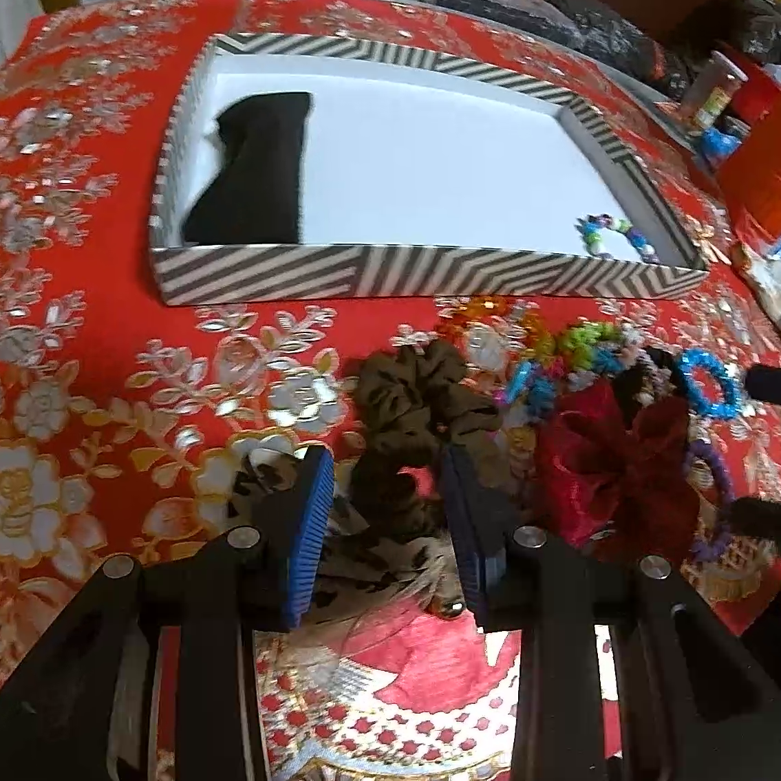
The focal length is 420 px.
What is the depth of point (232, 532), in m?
0.076
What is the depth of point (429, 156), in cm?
25.6
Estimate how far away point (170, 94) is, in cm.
24.2
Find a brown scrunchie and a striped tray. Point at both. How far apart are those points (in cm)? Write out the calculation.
Brown scrunchie: pixel (413, 400), depth ≈ 15.1 cm
Striped tray: pixel (195, 276), depth ≈ 14.8 cm
Difference in the image plane ≈ 9.5 cm
Depth difference = 15.1 - 14.8 = 0.3 cm
Total distance = √(difference in the image plane² + depth difference²) = √(9.5² + 0.3²) = 9.5 cm
